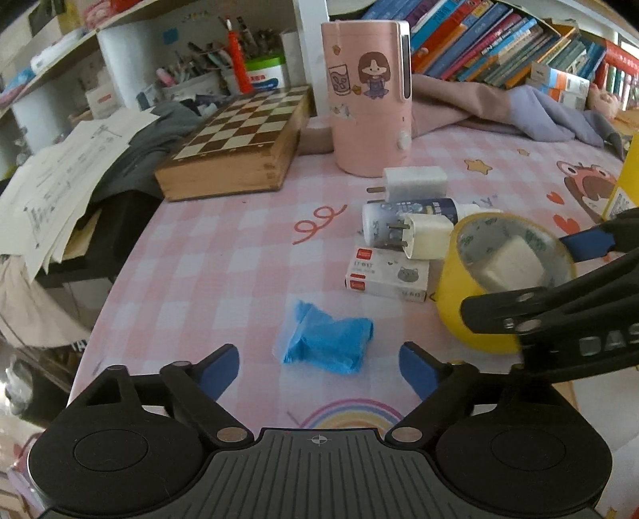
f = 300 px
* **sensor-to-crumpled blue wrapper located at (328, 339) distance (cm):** 16
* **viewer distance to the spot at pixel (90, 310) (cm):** 35
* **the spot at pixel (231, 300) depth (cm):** 22
